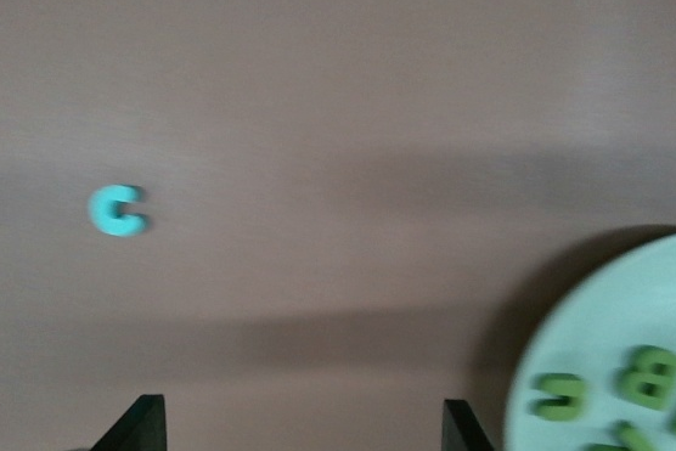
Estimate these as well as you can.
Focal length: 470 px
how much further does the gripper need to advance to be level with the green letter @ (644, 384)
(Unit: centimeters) 8.0cm ahead.
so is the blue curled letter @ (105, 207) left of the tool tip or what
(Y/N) Y
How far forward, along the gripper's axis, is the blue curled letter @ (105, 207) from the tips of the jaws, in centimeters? About 7.2cm along the axis.
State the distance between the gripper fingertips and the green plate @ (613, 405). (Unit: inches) 7.1in from the fingertips.
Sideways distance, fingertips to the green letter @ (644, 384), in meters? Roughly 0.173m right.
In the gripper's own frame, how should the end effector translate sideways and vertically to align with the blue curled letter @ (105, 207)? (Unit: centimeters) It's 10.2cm left and 7.4cm up.
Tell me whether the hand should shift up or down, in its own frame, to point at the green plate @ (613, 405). Shift down.
